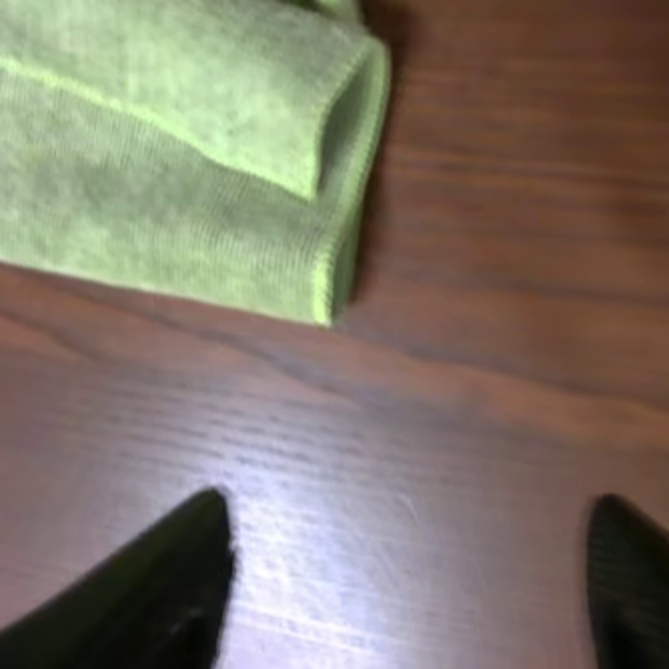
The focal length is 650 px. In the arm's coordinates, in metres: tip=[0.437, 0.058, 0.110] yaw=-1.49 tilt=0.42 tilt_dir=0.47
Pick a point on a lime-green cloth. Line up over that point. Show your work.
Lime-green cloth: pixel (79, 111)
Spot straight below the gripper: (466, 397)
Gap right in the image ≈ -0.131 m
Gap up in the image ≈ 0.094 m
Image right, in the arm's axes = (cos(yaw), sin(yaw)) = (cos(-1.49), sin(-1.49)) = (0.081, -0.997)
Image up, in the arm's axes = (-sin(yaw), cos(yaw)) = (0.997, 0.081)
Move = gap right × image right + gap up × image up = -0.131 × (0.081, -0.997) + 0.094 × (0.997, 0.081) = (0.083, 0.138) m
New position = tip + move = (0.437, 0.058) + (0.083, 0.138) = (0.520, 0.196) m
Distance to move = √(0.083² + 0.138²) = 0.161 m
Already lined up (within 0.02 m)? 0.161 ≥ 0.02, so no
